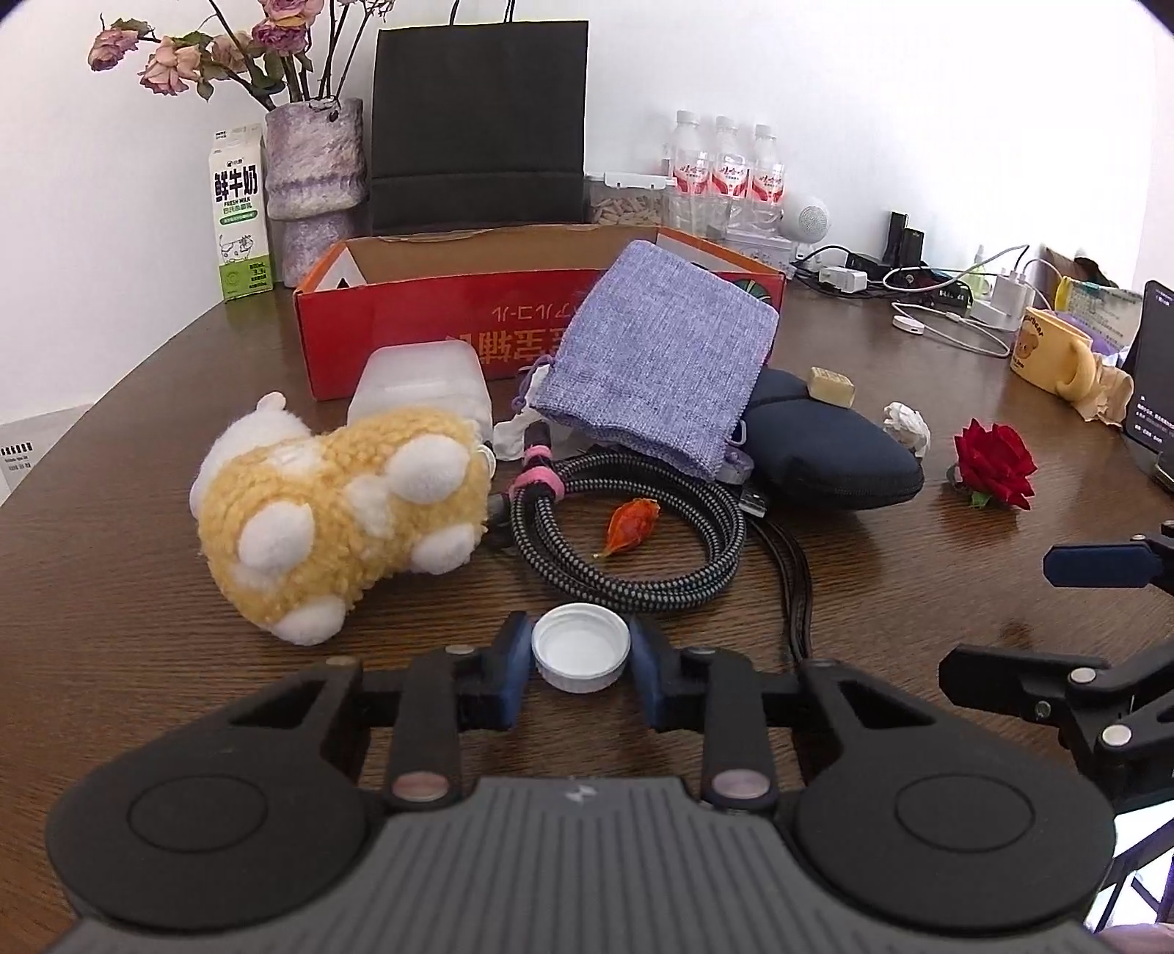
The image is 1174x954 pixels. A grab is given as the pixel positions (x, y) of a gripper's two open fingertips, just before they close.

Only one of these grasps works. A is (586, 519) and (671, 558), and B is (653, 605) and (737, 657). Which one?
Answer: A

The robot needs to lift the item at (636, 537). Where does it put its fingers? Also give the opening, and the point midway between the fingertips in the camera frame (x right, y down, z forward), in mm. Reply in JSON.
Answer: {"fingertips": [[591, 520], [662, 558]], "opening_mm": 35, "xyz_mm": [17, 18, 219]}

